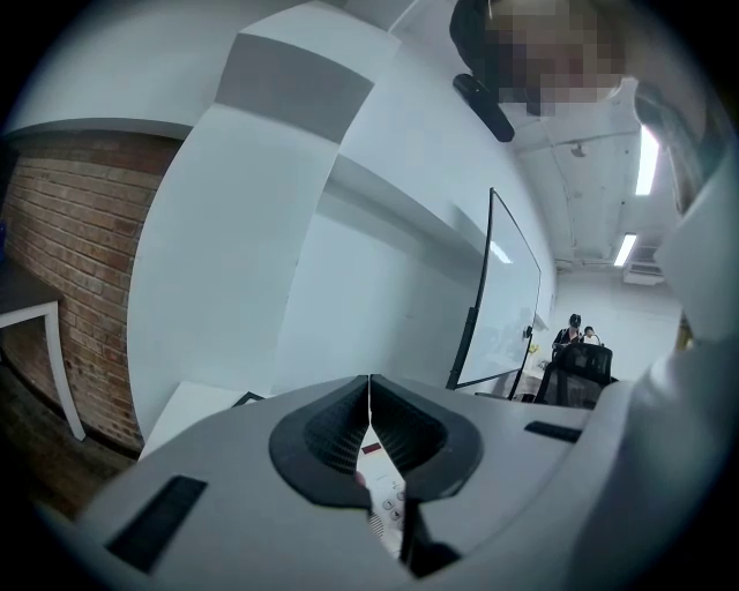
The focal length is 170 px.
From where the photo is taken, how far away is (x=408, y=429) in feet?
0.222

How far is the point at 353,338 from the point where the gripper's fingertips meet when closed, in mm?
629

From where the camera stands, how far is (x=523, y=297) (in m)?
0.948

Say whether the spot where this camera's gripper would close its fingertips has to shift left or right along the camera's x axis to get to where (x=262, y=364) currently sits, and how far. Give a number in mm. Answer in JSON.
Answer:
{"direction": "left", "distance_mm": 279}

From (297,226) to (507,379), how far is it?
2.477m

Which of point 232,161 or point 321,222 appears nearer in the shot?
point 232,161

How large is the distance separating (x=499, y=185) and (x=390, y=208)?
1.044 m

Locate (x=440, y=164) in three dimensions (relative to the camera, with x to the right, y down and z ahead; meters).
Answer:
(0.325, -0.591, 0.665)

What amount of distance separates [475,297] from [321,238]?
1095 mm

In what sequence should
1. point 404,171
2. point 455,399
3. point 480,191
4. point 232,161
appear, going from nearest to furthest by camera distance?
point 455,399 < point 232,161 < point 404,171 < point 480,191

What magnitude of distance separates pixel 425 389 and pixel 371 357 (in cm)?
72.9

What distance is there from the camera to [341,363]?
0.701 metres

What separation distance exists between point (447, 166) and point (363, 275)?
668 millimetres

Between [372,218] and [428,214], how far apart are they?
235 mm

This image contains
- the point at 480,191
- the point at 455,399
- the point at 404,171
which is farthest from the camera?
the point at 480,191

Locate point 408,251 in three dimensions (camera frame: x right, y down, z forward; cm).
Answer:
(18.1, -19.6, 80.1)

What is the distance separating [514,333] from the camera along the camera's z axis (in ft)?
2.988

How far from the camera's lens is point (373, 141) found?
49.4 cm

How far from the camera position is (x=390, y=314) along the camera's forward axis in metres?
0.793

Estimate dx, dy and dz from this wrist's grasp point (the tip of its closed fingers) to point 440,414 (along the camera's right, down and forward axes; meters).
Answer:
(0.020, -0.005, -0.052)

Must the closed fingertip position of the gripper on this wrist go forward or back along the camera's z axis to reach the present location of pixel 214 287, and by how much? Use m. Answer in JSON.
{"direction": "forward", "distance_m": 0.209}

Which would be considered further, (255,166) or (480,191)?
(480,191)

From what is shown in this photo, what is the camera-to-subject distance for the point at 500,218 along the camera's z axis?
0.689 m

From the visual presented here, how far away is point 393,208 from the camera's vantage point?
69.5 centimetres

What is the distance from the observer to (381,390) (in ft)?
0.295

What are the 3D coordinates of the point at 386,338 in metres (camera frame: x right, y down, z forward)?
(0.077, 0.217, 0.797)

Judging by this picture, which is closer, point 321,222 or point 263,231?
point 263,231
